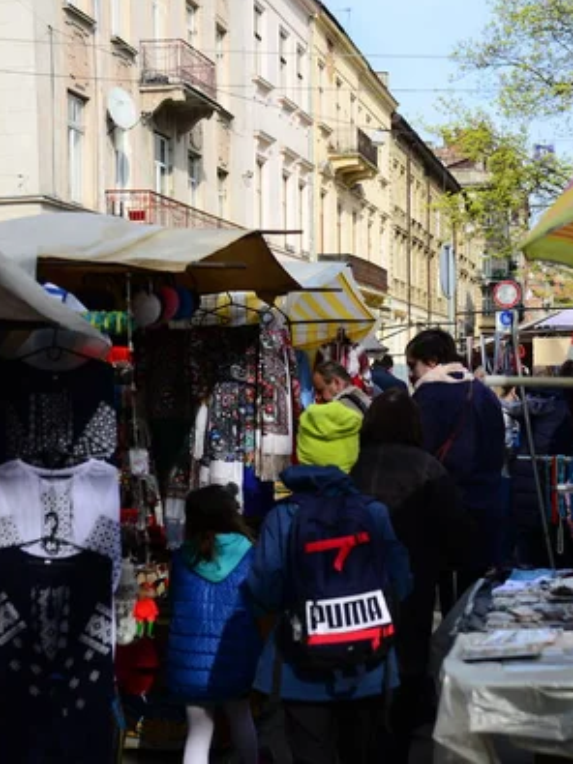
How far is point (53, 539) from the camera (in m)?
4.941
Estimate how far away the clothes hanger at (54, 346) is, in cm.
523.8
